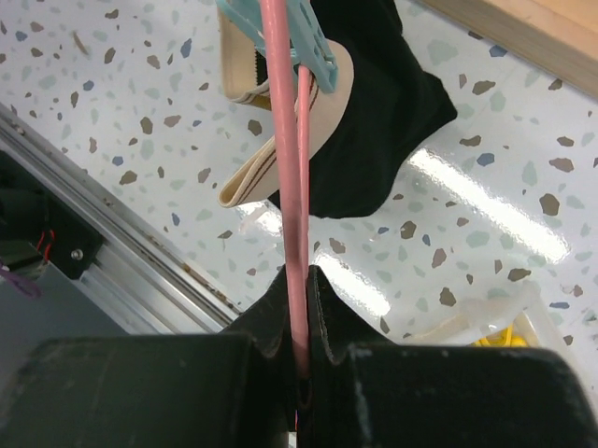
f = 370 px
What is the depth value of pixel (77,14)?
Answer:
17.4 in
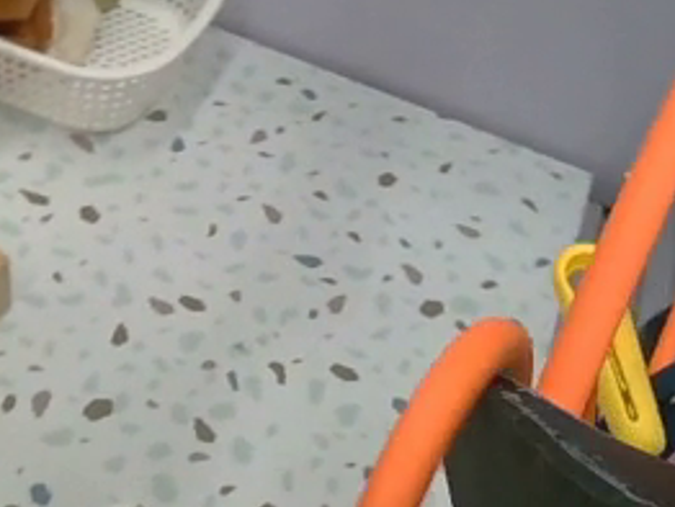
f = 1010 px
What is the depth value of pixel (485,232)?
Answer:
33.5 in
